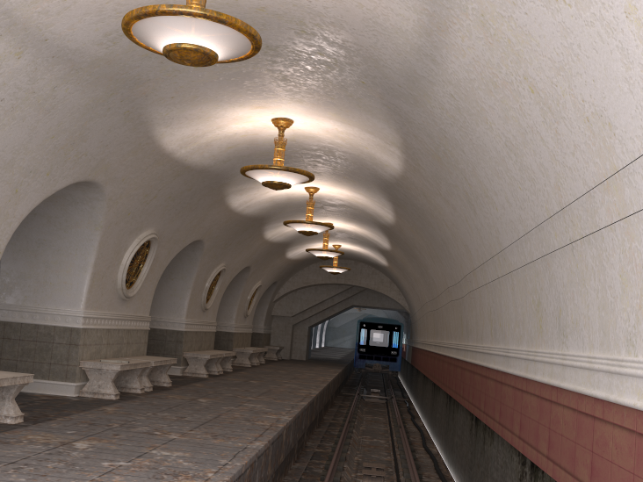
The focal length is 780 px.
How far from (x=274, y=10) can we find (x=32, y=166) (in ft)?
10.6

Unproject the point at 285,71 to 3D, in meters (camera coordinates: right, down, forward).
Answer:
(-0.40, -1.85, 8.53)

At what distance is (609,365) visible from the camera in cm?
456

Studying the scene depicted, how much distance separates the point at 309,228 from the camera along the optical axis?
1498cm

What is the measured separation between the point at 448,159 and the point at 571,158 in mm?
3448

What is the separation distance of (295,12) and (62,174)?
145 inches

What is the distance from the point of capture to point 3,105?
23.3ft

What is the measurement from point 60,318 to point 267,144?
3.97 m

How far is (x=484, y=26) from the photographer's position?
4964 millimetres

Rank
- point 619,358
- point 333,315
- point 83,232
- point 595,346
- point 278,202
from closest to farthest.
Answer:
point 619,358 → point 595,346 → point 83,232 → point 278,202 → point 333,315

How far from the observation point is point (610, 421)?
4.49 meters

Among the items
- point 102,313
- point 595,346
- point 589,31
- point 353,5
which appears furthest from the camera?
point 102,313

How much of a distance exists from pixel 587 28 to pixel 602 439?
7.84 feet

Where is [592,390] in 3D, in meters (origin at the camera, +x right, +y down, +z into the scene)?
(1.69, 0.93, 4.85)

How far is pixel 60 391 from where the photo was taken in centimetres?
1098

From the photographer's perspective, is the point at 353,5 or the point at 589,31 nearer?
the point at 589,31

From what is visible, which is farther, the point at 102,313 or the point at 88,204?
the point at 102,313

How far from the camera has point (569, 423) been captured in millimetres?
5412

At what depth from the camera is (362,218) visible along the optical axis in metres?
17.8

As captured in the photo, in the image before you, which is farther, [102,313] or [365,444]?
[365,444]

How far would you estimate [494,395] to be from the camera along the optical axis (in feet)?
28.9

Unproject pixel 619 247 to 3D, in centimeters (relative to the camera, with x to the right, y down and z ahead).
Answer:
(165, 3, 433)

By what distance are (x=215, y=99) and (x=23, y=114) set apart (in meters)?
2.61
